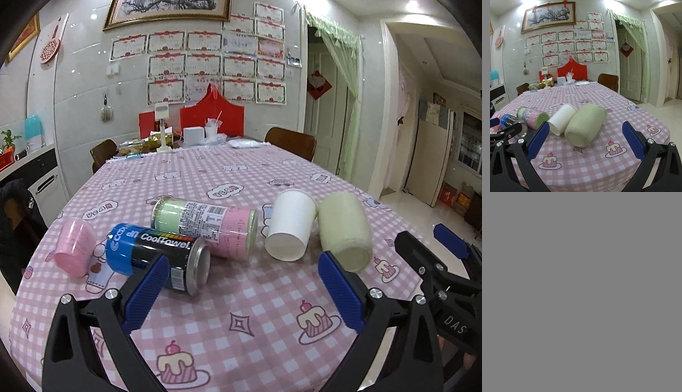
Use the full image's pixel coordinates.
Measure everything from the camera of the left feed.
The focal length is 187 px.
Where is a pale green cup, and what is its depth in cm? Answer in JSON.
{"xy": [345, 232], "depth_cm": 19.2}
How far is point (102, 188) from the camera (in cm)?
42.8
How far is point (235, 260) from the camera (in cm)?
23.9
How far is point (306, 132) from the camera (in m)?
2.289
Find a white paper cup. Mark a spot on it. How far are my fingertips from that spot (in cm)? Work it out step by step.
Where the fingertips would meet: at (241, 250), depth ~ 13.1 cm
White paper cup: at (291, 224), depth ~ 22.2 cm
Forward = object depth - fingertip depth = 22.2 - 13.1 = 9.1 cm
Right of the fingertips ~ 6.0 cm
Down from the fingertips ~ -0.6 cm
Total distance = sqrt(forward**2 + right**2 + down**2) = sqrt(9.1**2 + 6.0**2 + (-0.6)**2) = 10.9 cm
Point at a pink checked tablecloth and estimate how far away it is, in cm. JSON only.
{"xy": [241, 301], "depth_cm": 18.2}
